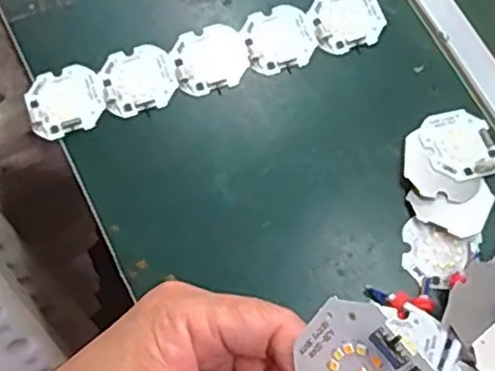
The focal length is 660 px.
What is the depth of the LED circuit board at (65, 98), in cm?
42.0
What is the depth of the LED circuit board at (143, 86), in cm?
42.5
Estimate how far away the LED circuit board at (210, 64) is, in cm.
43.0
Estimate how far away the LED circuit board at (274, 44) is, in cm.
43.5
